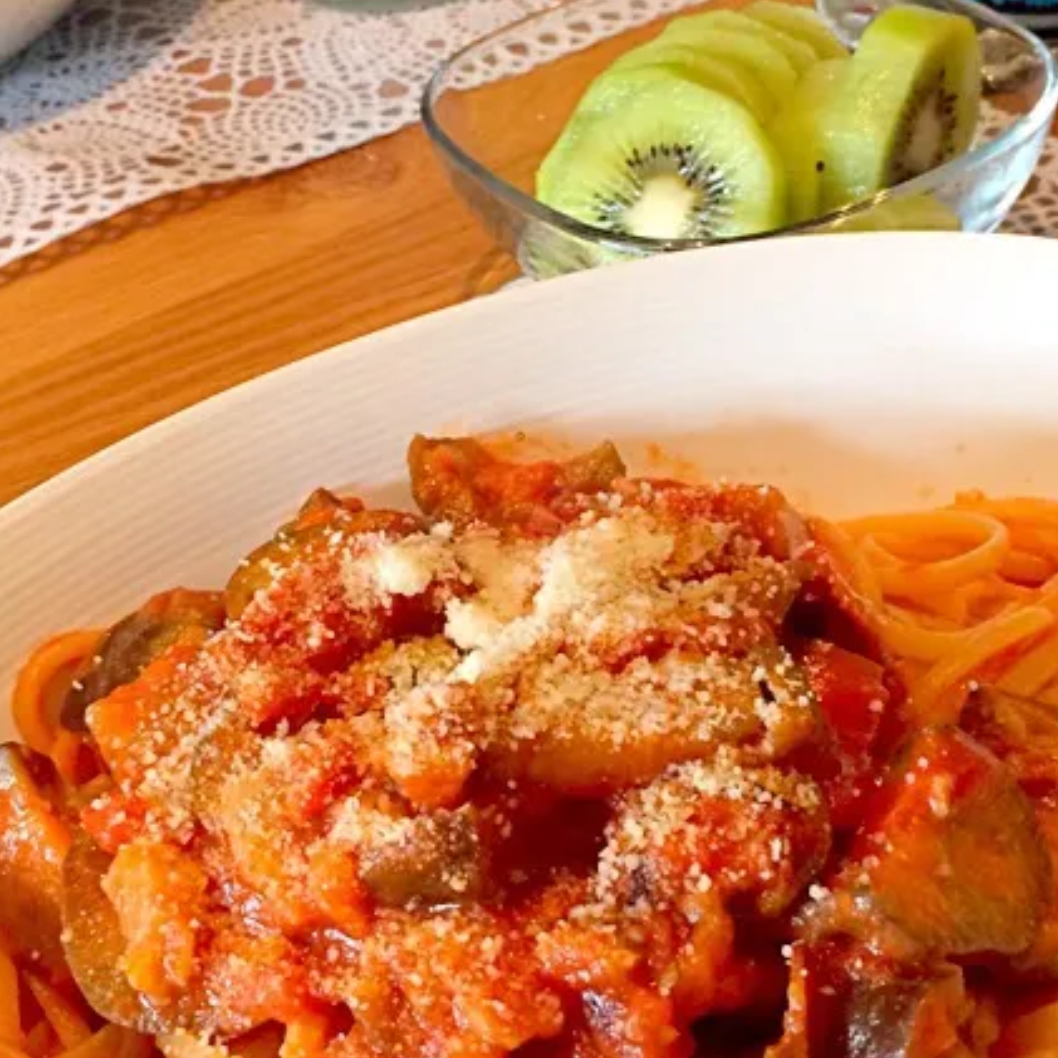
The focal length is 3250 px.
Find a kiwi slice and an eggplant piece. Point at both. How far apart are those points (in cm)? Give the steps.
Kiwi slice: pixel (664, 162), depth ≈ 60.5 cm
Eggplant piece: pixel (649, 719), depth ≈ 47.0 cm
Offset in the image plane ≈ 9.3 cm
Depth offset = 60.5 - 47.0 = 13.5 cm
Total distance = √(offset in the image plane² + depth offset²) = √(9.3² + 13.5²) = 16.4 cm
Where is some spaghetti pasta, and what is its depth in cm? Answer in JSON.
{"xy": [511, 966], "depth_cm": 46.2}
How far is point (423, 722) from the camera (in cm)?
47.0
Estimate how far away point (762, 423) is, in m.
0.551
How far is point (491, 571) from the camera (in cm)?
49.4
